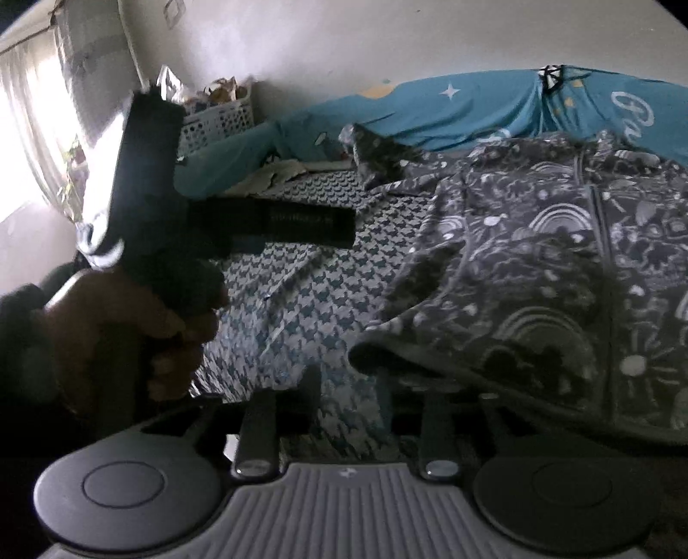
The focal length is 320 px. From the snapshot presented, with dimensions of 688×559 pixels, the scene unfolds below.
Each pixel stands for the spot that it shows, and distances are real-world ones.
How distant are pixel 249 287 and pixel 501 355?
281 millimetres

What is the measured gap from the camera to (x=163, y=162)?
12.2 centimetres

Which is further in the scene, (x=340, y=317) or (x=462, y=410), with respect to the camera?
(x=340, y=317)

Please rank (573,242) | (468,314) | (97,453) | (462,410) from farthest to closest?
(573,242) → (468,314) → (462,410) → (97,453)

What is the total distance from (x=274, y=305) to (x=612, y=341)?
28.3 cm

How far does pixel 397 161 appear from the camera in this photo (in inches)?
18.93

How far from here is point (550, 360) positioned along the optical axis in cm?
14.0

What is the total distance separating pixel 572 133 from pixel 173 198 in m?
0.576

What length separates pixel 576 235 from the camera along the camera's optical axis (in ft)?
0.729

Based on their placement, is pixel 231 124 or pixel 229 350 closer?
pixel 229 350

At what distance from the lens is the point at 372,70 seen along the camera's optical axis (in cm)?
63.6

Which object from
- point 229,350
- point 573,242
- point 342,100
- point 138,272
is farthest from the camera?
point 342,100

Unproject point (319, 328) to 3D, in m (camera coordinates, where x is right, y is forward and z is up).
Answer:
(-0.022, 0.262, -0.025)

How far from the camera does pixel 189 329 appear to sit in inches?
6.65

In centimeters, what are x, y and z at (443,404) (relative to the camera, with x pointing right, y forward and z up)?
(2.7, 8.3, -3.0)

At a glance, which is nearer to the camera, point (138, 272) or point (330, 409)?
point (138, 272)

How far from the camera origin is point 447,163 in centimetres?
42.0

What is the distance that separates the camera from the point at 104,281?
125mm

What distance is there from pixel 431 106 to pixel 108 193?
0.608m

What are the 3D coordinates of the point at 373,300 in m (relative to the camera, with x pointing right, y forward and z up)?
(0.023, 0.269, -0.002)

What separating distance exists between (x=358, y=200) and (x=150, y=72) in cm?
155.0

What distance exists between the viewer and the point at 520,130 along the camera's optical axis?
443mm

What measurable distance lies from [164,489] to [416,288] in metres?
0.224
